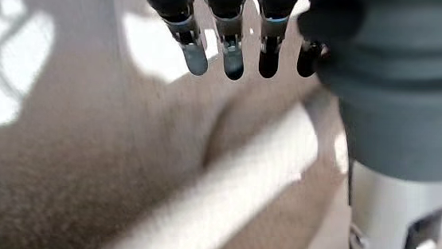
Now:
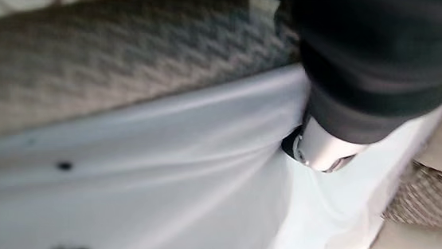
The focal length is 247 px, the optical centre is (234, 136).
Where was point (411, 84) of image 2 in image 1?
on the gripper
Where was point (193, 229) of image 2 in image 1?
out of view
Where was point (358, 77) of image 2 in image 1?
on the gripper
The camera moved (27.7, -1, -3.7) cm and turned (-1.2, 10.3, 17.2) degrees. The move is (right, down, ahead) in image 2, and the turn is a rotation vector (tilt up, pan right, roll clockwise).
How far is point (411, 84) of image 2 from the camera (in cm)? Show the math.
Same point in image 1: it moves with the camera, so can't triangulate
Depth by eye ≈ 9.1 cm
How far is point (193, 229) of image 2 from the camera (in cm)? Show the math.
Same point in image 1: out of view, so can't triangulate
Depth by eye ≈ 17.7 cm
